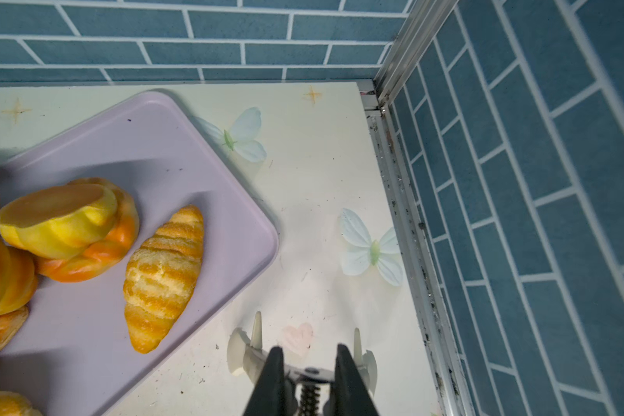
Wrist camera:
Query: Suppose the left side of the image were blacked out. Would the part of the lilac tray at column 70, row 361 be hidden?
Result: yes
Query: Would a gripper entering from the right border of the photo reach the striped croissant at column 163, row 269 sooner than one entering from the left border?
Result: no
Query: As a diptych made by cutting this image in two, which panel omits the part of the lilac tray at column 70, row 361, right or left?
Result: right
